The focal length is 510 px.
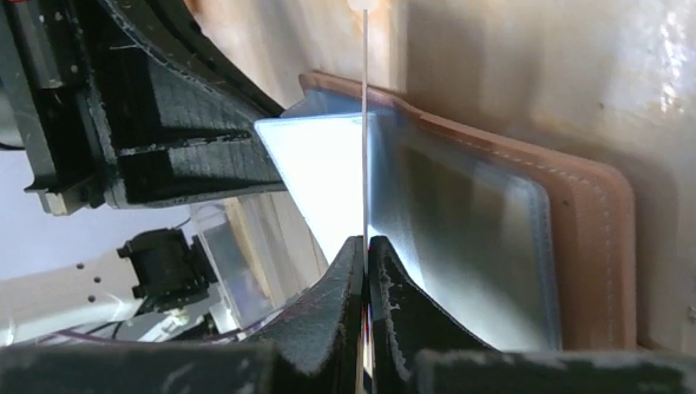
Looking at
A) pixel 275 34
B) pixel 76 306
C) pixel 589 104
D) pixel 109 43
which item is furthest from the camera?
pixel 76 306

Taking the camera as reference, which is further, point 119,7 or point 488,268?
point 119,7

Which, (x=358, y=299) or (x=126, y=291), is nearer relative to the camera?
(x=358, y=299)

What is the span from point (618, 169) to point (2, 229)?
0.912m

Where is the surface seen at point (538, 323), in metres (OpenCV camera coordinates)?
(0.045, 0.030, 0.119)

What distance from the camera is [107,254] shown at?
545mm

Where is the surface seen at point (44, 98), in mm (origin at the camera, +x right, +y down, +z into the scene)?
(-108, -35, 186)

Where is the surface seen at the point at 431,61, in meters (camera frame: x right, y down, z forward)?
(0.021, -0.034, 0.125)

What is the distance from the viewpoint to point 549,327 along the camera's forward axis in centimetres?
11.5

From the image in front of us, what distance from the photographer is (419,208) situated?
155 millimetres

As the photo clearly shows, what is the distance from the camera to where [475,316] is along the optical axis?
147 millimetres

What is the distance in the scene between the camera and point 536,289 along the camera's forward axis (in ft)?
0.374

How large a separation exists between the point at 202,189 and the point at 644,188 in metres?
0.167

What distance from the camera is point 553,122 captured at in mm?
94

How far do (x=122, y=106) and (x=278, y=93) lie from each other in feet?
0.300

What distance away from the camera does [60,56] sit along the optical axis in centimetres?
17.9

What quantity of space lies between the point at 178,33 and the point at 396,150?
10.3 cm

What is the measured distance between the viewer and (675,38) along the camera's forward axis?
0.217 ft

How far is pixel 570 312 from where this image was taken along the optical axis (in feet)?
0.355

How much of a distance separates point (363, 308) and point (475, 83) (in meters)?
0.055

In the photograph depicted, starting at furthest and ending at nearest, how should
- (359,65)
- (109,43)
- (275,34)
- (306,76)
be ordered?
1. (275,34)
2. (306,76)
3. (109,43)
4. (359,65)

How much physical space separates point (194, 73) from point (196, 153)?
3.4 cm
